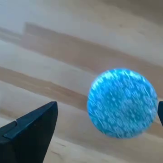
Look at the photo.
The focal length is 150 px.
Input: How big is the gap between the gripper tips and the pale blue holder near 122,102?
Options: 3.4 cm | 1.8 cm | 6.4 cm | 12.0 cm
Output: 1.8 cm
